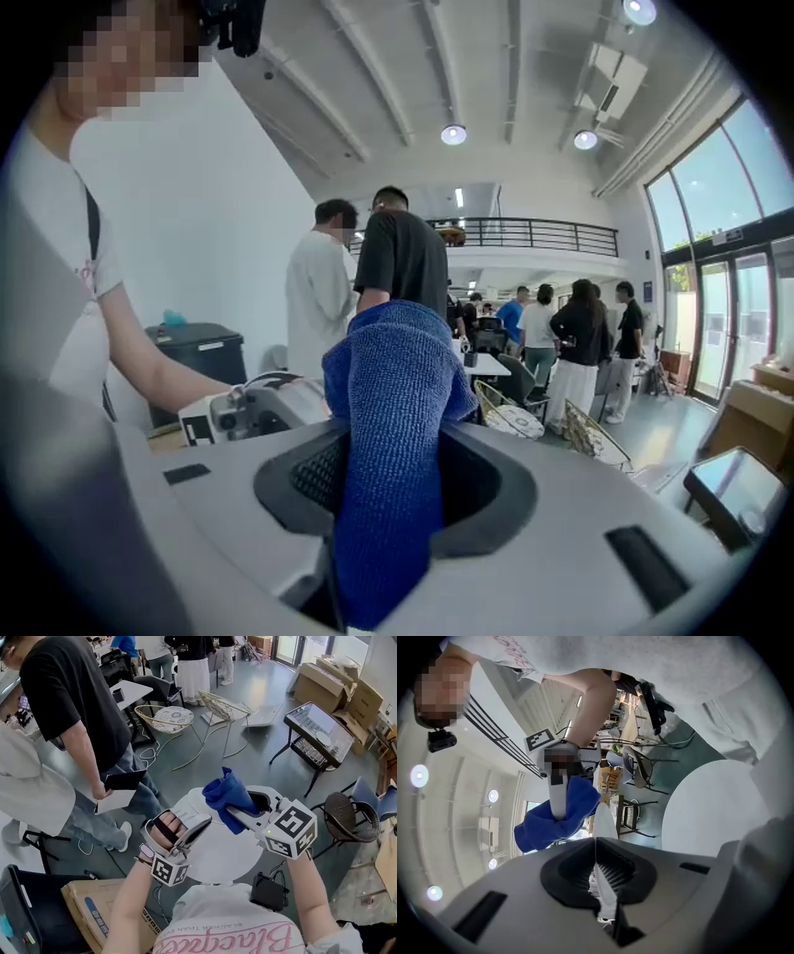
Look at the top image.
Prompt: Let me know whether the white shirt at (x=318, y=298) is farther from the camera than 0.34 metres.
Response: Yep

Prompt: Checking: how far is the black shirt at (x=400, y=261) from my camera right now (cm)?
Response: 61.1 centimetres from the camera.

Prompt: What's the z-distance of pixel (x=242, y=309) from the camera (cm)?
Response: Around 143.5 centimetres.

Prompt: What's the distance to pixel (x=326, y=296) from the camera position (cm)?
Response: I'd estimate 78.5 centimetres.

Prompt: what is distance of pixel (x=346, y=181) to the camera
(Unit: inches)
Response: Approximately 196.4 inches.

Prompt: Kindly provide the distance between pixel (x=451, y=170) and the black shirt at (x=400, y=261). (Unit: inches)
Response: Approximately 210.7 inches.

